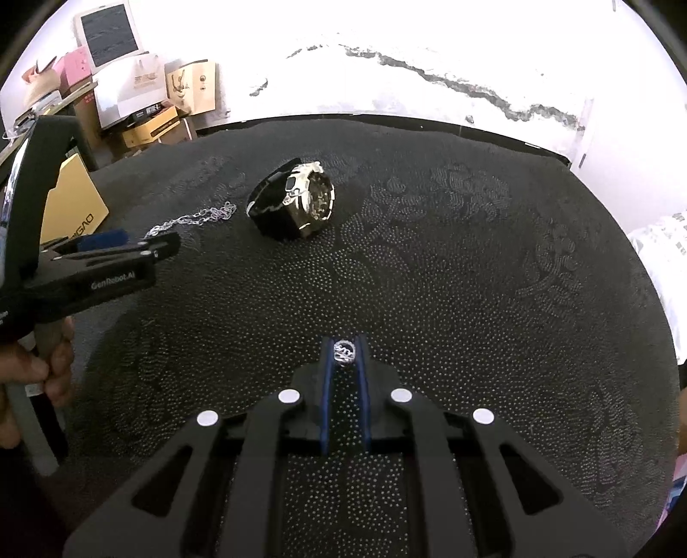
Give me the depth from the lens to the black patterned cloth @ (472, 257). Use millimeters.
About 179mm.
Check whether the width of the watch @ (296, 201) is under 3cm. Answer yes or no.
No.
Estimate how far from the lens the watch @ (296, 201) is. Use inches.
About 6.5in.
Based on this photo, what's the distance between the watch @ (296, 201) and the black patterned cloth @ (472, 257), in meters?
About 0.131m.
